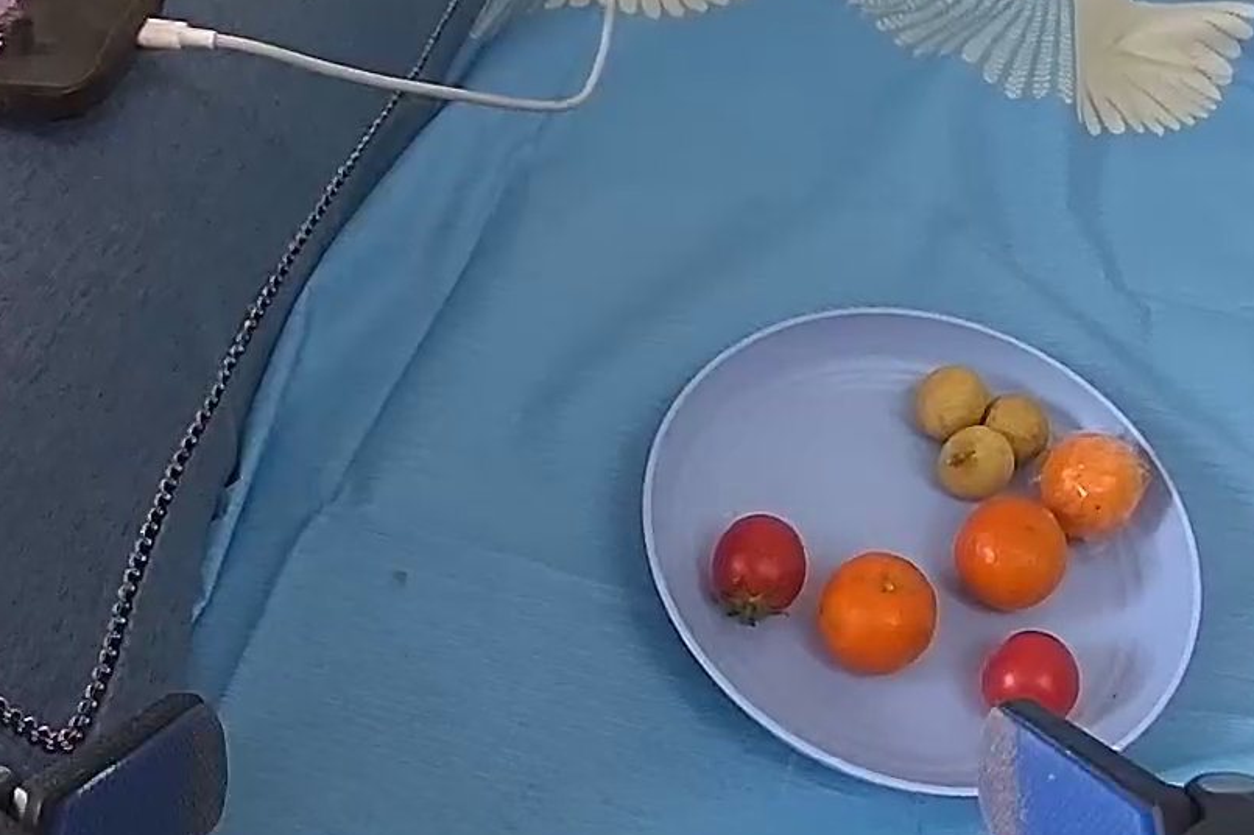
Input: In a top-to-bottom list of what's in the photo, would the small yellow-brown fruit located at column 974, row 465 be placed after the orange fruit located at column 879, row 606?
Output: no
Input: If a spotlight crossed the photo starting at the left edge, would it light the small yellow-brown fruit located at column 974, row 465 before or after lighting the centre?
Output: after
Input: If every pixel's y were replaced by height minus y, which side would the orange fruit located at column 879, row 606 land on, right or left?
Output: right
